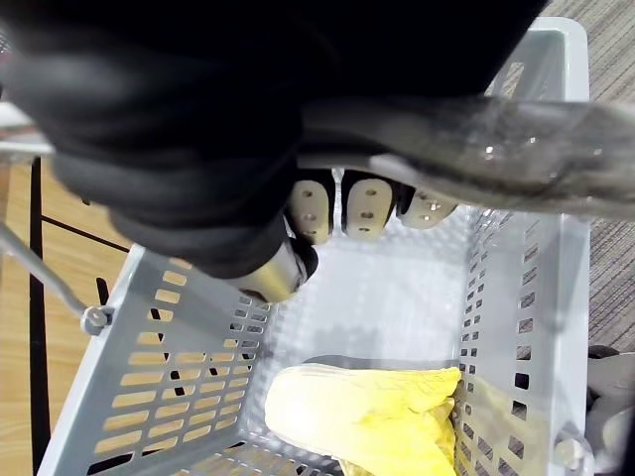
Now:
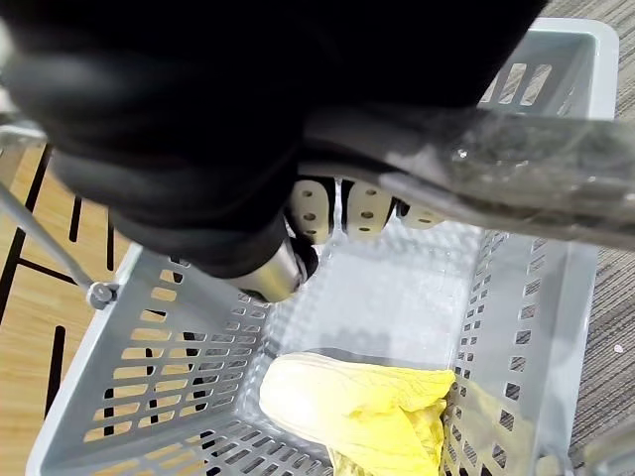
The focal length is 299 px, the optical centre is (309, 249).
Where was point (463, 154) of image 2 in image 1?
moved
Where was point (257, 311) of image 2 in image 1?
hidden
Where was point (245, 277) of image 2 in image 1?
on the gripper
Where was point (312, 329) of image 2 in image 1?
hidden
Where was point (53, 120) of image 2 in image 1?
on the gripper
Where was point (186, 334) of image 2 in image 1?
hidden
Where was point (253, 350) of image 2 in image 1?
hidden
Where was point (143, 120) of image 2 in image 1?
on the gripper
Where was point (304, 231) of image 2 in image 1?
on the gripper
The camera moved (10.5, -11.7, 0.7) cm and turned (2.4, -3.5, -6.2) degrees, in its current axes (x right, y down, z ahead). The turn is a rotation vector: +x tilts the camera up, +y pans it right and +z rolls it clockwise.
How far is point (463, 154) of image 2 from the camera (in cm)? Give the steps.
Same point in image 1: it moved, so can't triangulate
Depth ≈ 5.6 cm
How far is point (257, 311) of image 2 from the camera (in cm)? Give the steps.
Same point in image 1: hidden, so can't triangulate
Depth ≈ 35.5 cm
